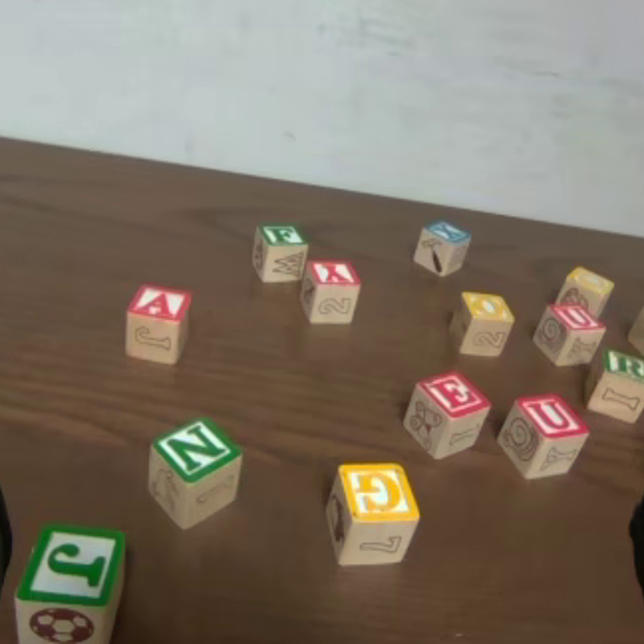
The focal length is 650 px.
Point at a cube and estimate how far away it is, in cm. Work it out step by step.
Position in the image: (195, 456)
Edges: (152, 493), (239, 450)
Size in pixels = √((239 - 152)² + (493 - 450)²) = 97 px
Real size ≈ 4.3 cm
Distance = focal length × real size / size in pixels = 650 × 4.3 / 97 = 28.8 cm
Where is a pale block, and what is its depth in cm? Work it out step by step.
Position in the image: (446, 414)
Edges: (417, 385), (475, 443)
Size in pixels = √((475 - 417)² + (443 - 385)²) = 82 px
Real size ≈ 4.5 cm
Distance = focal length × real size / size in pixels = 650 × 4.5 / 82 = 35.7 cm
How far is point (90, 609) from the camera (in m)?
0.212
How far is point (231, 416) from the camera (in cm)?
34.0
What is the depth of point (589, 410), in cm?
40.0
